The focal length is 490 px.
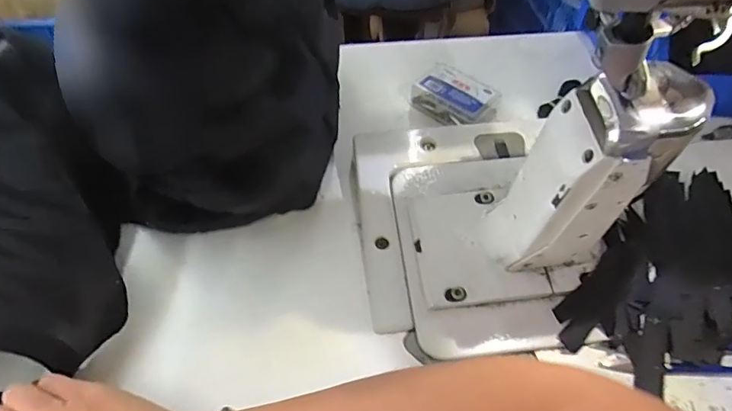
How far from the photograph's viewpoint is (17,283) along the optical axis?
327 mm

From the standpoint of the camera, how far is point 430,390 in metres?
0.286

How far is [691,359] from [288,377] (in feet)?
0.970

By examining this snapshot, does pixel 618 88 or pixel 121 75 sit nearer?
pixel 618 88

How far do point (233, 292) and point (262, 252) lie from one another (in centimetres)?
4.4

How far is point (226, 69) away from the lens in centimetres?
30.4

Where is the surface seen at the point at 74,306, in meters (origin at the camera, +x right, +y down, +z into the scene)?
(-0.200, 0.069, 0.337)

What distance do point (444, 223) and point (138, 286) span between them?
0.860 ft

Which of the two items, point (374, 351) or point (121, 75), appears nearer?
point (121, 75)

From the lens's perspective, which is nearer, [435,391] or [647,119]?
[647,119]

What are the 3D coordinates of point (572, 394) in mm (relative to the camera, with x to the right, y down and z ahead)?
(112, 102, 261)

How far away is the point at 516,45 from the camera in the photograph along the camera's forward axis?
0.629m

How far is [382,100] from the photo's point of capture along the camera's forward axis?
21.90 inches

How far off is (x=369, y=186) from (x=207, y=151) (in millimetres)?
163

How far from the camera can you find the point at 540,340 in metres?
0.372

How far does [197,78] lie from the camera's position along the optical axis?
0.299 meters

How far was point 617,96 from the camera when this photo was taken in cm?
26.2

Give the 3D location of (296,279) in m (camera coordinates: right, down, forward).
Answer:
(-0.059, 0.063, 0.412)

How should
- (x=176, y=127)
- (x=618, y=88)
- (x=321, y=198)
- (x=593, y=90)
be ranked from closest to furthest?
1. (x=618, y=88)
2. (x=593, y=90)
3. (x=176, y=127)
4. (x=321, y=198)

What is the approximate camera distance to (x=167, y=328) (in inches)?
15.02

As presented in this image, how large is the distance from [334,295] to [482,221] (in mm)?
141

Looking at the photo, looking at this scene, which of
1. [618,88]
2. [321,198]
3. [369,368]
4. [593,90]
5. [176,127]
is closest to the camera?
[618,88]

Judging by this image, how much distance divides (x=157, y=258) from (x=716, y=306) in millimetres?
451
